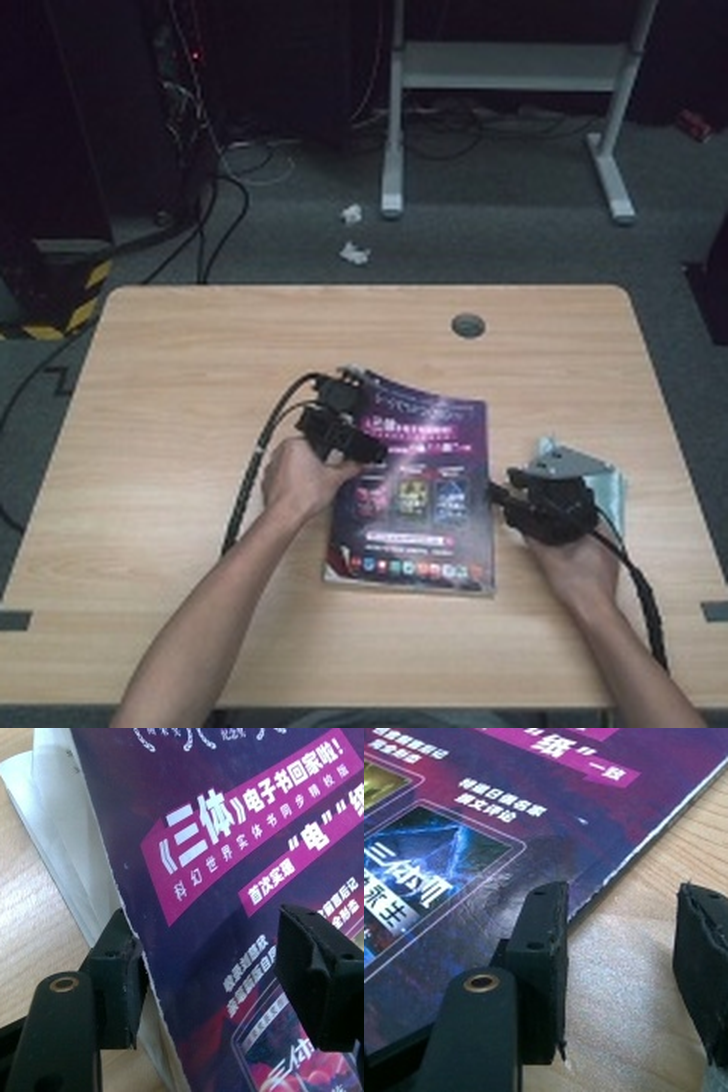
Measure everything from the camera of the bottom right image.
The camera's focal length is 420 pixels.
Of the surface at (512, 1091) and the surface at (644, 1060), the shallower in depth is the surface at (512, 1091).
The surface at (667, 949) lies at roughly 11.0 cm from the camera.
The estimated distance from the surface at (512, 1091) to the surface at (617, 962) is 6.4 cm.
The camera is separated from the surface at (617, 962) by 10.9 cm.
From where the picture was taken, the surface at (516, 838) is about 12.8 cm away.
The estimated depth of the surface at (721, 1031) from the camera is 7.0 cm.
